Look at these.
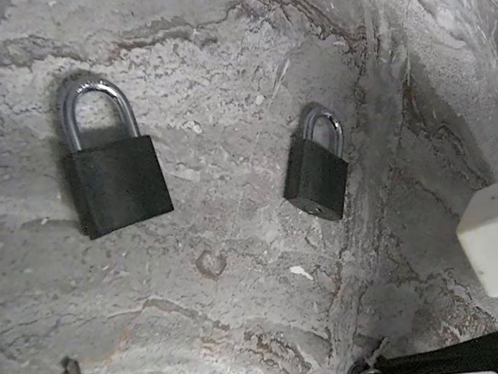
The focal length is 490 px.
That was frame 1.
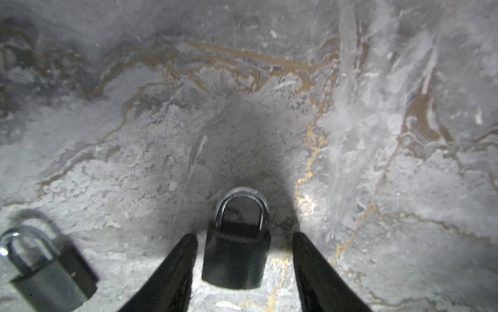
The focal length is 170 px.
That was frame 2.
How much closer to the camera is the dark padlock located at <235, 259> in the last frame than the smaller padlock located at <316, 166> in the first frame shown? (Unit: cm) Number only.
15.3
